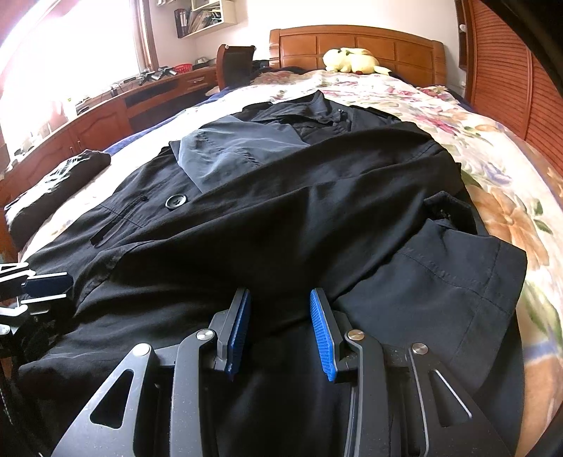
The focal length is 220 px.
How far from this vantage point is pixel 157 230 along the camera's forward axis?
13.7 cm

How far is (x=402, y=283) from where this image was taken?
0.114 m

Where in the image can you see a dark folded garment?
[59,179]

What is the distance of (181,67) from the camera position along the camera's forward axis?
124.3cm

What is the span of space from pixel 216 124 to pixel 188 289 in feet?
1.071

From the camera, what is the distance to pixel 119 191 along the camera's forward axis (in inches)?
9.74

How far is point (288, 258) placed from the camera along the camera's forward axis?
12.9cm

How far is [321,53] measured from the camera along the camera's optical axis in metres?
1.185

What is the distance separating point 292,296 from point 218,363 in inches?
2.45

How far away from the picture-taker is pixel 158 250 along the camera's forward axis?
0.118 metres

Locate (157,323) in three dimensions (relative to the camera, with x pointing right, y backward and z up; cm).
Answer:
(-7.0, -10.3, -4.7)

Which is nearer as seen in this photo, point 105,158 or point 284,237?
point 284,237

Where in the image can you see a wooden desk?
[105,116]

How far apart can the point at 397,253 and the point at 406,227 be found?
0.024 meters

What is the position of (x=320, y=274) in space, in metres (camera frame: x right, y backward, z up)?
(0.022, -0.127, -0.020)

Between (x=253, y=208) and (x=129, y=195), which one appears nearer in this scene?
(x=253, y=208)

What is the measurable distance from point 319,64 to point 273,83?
58.6 centimetres

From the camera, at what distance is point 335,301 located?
11.7cm

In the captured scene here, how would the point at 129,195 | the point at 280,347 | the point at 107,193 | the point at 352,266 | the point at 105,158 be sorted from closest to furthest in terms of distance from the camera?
the point at 280,347 → the point at 352,266 → the point at 129,195 → the point at 107,193 → the point at 105,158
